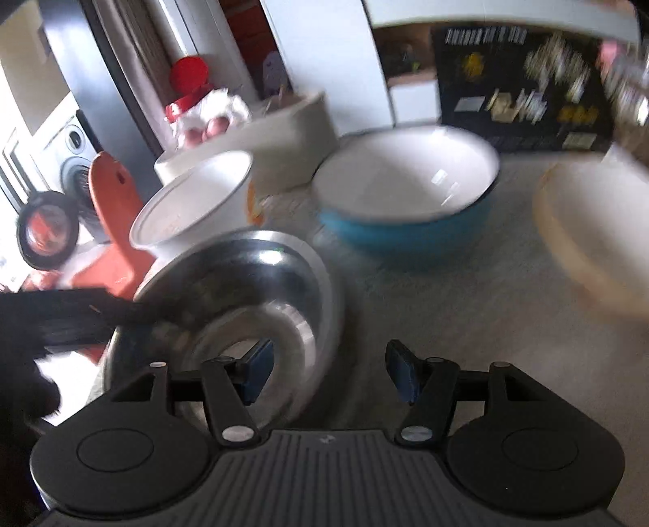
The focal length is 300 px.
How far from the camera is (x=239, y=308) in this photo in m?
0.18

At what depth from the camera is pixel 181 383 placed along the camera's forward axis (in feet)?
0.25

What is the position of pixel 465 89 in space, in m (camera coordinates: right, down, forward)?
(0.154, -0.206, 0.267)

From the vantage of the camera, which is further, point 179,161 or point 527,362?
point 179,161

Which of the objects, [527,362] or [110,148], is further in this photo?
[110,148]

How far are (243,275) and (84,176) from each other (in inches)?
72.95

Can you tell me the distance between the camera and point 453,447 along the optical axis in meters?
0.05

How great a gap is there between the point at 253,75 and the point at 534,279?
1.73m

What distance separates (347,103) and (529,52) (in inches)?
50.84

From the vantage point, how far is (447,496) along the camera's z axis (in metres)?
0.04

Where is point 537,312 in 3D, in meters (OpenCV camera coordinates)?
(0.142, 0.026, 0.168)

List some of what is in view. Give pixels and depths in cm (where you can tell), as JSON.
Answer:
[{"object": "black packet", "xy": [527, 81], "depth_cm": 23.3}, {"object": "steel bowl", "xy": [260, 276], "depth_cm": 18.1}, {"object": "big cream tub", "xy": [284, 138], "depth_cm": 31.0}, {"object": "deep white bowl", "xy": [191, 203], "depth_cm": 32.5}, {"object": "blue bowl", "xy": [406, 195]}]

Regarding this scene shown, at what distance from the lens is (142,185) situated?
51.97 inches

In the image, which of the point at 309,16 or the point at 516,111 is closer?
the point at 516,111

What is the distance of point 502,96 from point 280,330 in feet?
1.09

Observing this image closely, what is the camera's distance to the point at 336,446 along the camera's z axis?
52 millimetres

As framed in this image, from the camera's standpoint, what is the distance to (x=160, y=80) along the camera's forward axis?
1.03 metres

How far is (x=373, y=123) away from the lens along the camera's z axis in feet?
4.63
